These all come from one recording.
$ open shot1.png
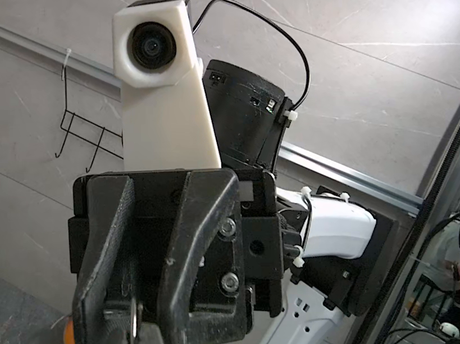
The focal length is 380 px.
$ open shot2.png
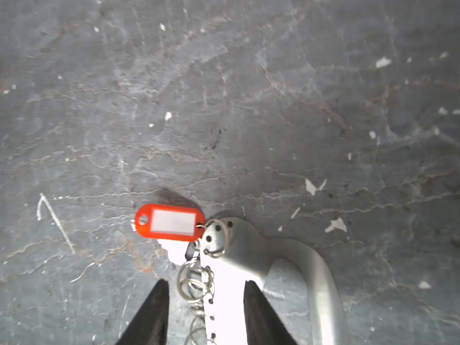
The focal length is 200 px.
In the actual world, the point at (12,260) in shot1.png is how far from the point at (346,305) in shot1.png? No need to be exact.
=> They're about 70 cm apart.
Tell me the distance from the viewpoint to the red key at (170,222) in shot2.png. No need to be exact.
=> Depth: 14 cm.
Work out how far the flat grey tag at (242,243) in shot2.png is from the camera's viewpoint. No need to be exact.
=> 14 cm from the camera.
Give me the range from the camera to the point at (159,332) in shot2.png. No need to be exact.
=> Roughly 7 cm from the viewpoint.
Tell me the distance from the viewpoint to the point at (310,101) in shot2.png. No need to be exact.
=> That's 13 cm.
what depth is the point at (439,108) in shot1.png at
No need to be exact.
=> 80 cm from the camera.
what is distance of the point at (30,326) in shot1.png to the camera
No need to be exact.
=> Maybe 67 cm.
